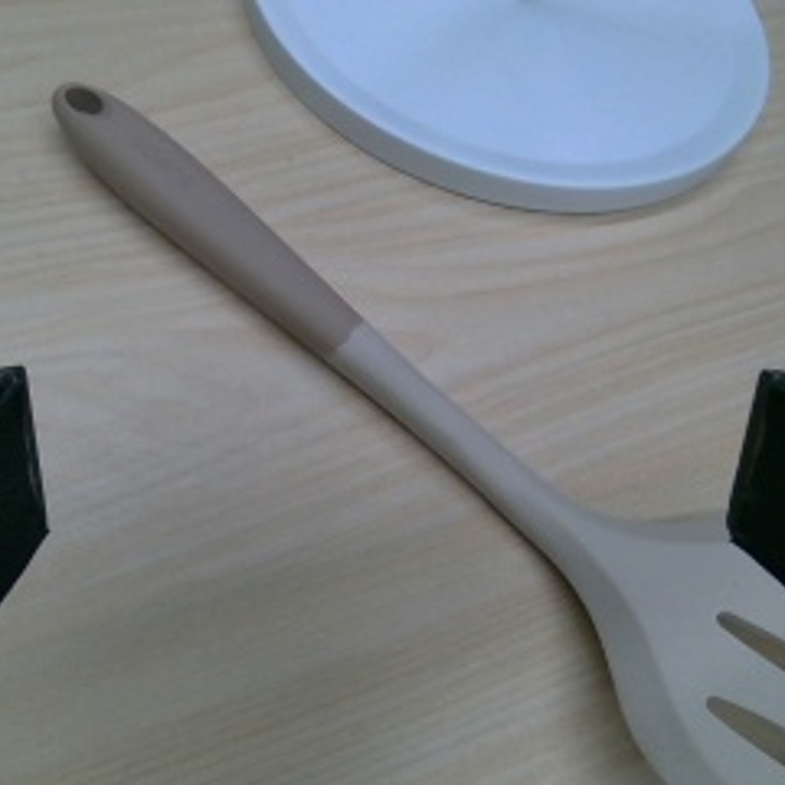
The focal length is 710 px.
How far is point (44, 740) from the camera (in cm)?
15.0
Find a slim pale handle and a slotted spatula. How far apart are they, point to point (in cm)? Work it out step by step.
Slim pale handle: pixel (132, 155), depth: about 20.2 cm
Slotted spatula: pixel (753, 704), depth: about 15.0 cm
Gap across the image: about 20.0 cm
Depth gap = 20.2 - 15.0 = 5.2 cm
Total distance = sqrt(gap across the image^2 + depth gap^2) = sqrt(20.0^2 + 5.2^2) = 20.7 cm
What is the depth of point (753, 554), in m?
0.091
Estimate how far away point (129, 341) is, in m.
0.193
